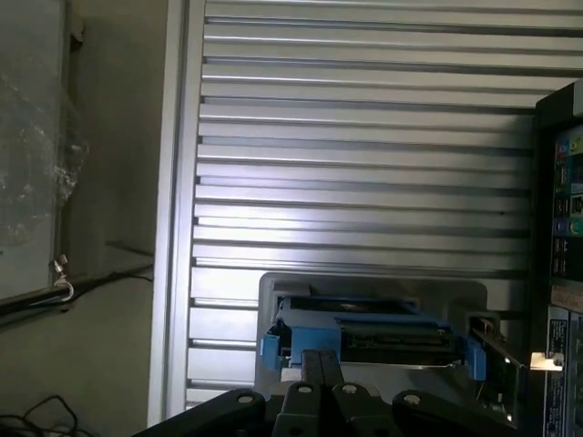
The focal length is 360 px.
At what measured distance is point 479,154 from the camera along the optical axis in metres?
0.344

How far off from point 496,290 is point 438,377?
9.9 centimetres

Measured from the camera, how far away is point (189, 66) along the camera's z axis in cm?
35.5

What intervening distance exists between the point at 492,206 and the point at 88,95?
130.5cm

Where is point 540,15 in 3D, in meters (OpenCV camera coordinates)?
(0.243, -0.202, 0.345)

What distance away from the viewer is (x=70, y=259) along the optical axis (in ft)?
3.923

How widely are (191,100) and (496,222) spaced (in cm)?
32.0

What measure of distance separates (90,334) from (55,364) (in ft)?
0.520

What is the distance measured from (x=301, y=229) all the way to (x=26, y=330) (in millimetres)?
1300

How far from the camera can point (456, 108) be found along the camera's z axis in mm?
346

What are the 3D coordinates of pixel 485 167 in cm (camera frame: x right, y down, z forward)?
(18.7, -5.3, 34.4)

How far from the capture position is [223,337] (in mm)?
347

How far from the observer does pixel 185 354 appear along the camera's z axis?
0.347 m

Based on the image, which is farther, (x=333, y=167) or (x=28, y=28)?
(x=28, y=28)

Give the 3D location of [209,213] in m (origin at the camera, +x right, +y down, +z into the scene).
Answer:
(-0.079, -0.009, 0.351)

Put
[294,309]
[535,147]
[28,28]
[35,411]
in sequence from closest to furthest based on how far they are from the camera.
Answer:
[294,309] < [535,147] < [28,28] < [35,411]

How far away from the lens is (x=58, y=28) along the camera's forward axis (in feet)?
3.601

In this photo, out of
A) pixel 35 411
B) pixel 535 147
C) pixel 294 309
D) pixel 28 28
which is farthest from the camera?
pixel 35 411

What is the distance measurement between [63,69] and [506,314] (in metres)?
1.332

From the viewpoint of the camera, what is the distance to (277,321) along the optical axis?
213mm

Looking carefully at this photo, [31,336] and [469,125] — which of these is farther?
[31,336]

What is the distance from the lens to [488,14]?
0.347m
